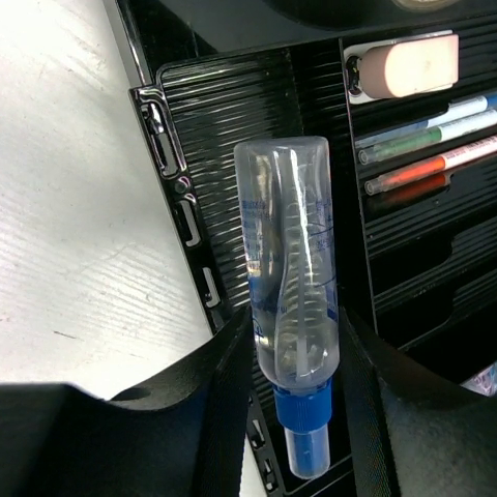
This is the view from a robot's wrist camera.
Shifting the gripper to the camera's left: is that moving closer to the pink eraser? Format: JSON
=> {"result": "no"}
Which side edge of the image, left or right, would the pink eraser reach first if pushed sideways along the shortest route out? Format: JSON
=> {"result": "right"}
